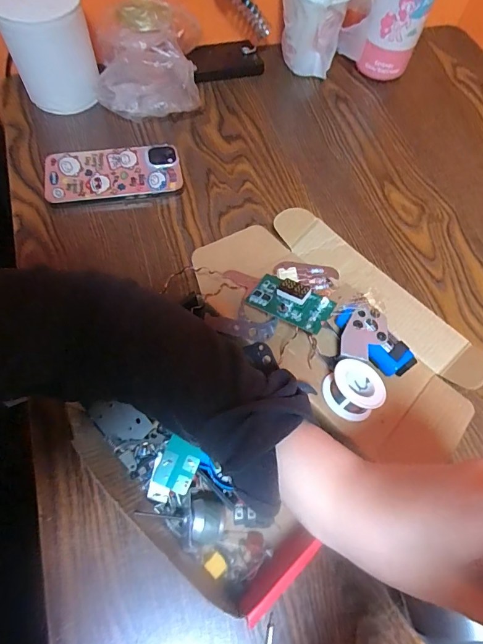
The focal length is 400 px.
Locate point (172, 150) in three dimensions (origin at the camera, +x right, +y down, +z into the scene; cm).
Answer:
(-8.1, -20.1, 46.7)

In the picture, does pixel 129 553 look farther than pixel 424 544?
Yes

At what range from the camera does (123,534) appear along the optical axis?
29.7 cm

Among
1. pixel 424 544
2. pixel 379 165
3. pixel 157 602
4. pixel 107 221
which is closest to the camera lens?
pixel 424 544

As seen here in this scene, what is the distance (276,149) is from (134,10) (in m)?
0.22

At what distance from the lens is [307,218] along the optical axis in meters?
0.41

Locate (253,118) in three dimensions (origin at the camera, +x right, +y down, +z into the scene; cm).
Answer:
(1.6, -26.9, 52.7)

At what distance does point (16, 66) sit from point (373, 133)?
0.45 m

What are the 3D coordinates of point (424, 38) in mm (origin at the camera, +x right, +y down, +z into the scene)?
(267, -413, 582)

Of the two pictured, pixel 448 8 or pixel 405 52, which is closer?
pixel 405 52

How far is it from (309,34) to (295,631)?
60.1cm

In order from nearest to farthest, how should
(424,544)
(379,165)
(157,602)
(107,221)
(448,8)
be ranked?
(424,544) < (157,602) < (107,221) < (379,165) < (448,8)

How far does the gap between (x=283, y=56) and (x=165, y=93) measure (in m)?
0.20

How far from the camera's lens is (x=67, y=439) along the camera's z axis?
32.6 cm

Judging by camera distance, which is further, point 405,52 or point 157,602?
point 405,52

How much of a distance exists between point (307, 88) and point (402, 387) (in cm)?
42.0

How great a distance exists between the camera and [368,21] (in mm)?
481

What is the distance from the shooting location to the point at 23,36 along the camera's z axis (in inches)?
16.97

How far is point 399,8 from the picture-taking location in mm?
454

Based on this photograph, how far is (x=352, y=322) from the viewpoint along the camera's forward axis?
34.5 centimetres

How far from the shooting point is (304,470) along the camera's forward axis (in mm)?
204

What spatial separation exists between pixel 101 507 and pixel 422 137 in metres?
0.54

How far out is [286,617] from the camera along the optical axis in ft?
0.91
